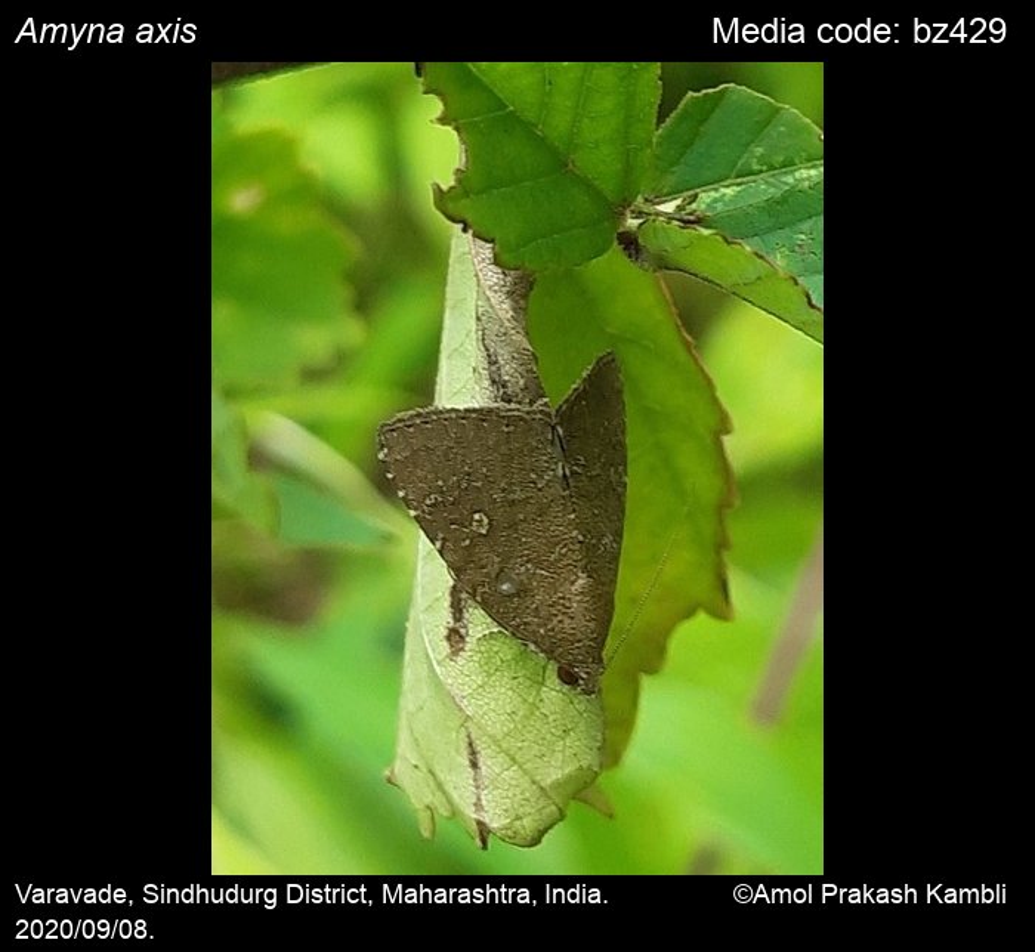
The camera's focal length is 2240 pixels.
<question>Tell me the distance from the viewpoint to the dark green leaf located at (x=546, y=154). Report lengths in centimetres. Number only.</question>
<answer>7.7</answer>
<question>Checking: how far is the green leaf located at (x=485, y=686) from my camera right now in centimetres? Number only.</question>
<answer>8.3</answer>
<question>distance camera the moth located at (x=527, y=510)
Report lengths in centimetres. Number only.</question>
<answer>8.1</answer>
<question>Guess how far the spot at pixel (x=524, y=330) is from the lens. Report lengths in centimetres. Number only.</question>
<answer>8.1</answer>
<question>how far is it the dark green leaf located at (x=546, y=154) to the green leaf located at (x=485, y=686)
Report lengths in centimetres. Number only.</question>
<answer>2.0</answer>
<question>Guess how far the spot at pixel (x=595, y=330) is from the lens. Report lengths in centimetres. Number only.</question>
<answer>8.4</answer>
